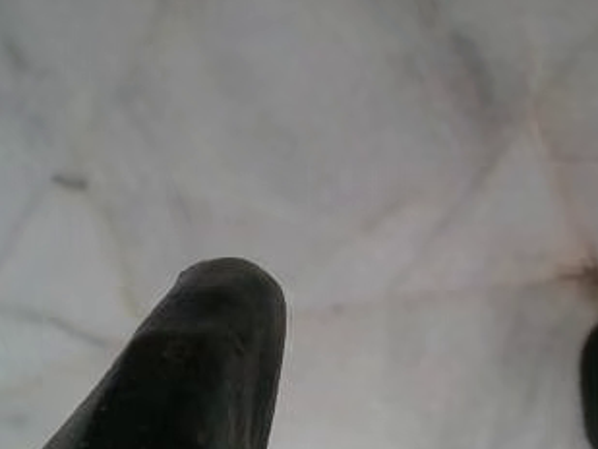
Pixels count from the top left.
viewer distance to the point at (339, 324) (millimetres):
663
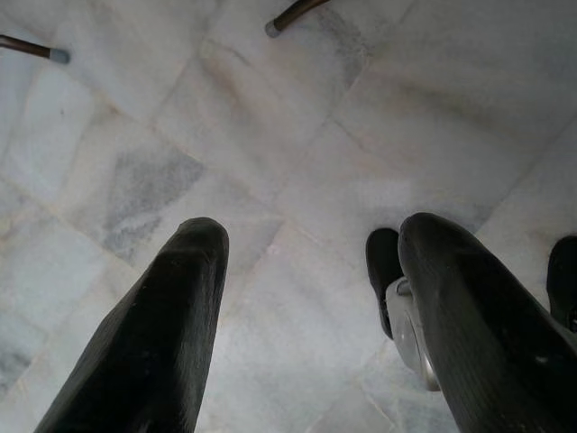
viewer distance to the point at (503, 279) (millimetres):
67
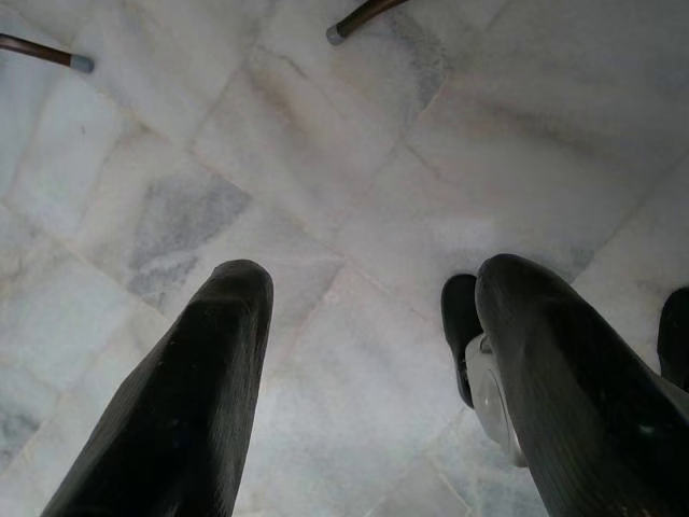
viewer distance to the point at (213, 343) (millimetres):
66
